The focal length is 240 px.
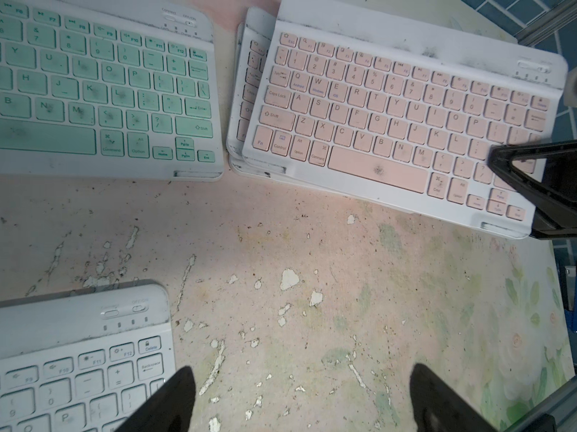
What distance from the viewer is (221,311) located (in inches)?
8.11

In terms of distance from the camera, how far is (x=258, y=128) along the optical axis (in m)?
0.216

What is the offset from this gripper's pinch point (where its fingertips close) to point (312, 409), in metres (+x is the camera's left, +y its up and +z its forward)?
(-0.016, -0.118, 0.129)

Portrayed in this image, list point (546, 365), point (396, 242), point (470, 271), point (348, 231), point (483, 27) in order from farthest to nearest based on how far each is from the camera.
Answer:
point (483, 27)
point (546, 365)
point (470, 271)
point (396, 242)
point (348, 231)

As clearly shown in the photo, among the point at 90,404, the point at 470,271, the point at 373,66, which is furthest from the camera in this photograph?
the point at 470,271

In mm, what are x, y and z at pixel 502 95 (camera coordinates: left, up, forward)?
(-182, 96, 196)

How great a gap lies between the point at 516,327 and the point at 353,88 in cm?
45.4

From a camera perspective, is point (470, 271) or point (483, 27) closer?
point (470, 271)

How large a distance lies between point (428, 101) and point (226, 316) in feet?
0.801

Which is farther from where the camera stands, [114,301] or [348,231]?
[348,231]

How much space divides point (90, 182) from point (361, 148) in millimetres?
209

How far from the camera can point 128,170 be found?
0.194m

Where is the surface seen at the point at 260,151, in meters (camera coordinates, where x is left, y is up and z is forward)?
(0.023, 0.052, 0.214)

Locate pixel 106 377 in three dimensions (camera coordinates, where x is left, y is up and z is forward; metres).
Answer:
(0.125, -0.104, 0.172)

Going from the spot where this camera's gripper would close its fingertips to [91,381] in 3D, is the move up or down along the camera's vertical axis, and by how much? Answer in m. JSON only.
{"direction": "down", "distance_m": 0.051}

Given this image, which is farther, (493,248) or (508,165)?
(493,248)

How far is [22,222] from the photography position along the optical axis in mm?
169

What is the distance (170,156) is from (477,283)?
16.96 inches

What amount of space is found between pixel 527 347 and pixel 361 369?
0.355 m

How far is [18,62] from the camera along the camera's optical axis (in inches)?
7.10

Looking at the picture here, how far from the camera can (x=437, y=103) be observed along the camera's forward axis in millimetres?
202

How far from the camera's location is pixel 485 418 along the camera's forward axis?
312 millimetres

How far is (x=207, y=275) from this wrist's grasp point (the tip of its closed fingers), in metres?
0.135

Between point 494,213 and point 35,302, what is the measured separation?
330mm

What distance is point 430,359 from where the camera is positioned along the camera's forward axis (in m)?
0.287

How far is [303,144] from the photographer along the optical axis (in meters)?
0.211

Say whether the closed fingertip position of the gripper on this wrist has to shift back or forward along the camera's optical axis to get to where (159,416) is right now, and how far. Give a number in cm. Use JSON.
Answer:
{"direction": "back", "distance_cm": 2.4}
